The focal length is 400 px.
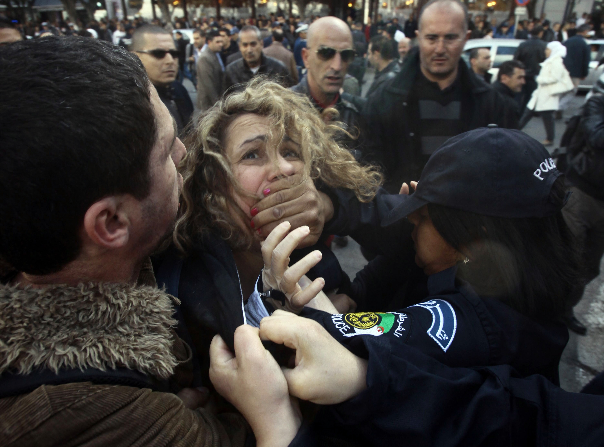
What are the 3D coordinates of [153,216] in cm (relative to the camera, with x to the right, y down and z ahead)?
(-38, -2, 102)

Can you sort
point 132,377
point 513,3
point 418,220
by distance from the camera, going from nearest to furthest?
point 132,377 → point 418,220 → point 513,3

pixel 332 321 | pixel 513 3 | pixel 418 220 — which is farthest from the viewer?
pixel 513 3

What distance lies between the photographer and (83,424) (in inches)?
30.2

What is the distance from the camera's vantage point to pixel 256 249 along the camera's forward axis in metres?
1.57

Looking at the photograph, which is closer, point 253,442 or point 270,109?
point 253,442

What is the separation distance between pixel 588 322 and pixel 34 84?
3951 millimetres

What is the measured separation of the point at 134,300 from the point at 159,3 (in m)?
30.4

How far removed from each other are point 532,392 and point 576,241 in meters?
0.63

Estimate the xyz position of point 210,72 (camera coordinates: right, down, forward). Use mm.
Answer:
(-1317, -2169, 5773)

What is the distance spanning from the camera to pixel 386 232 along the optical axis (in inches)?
69.8

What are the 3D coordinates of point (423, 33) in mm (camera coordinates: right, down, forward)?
(944, -1475, 3117)

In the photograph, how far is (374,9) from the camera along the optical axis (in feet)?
83.9

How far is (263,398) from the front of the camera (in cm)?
92

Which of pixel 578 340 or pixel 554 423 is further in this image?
pixel 578 340

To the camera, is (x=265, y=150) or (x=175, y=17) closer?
(x=265, y=150)

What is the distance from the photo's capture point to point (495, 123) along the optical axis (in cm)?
304

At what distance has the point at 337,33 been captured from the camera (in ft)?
11.7

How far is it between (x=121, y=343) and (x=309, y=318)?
1.66ft

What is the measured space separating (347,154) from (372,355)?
115 cm

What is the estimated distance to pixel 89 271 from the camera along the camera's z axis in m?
0.98

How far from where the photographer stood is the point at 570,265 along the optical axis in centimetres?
120

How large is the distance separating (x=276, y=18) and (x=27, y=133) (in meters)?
24.6
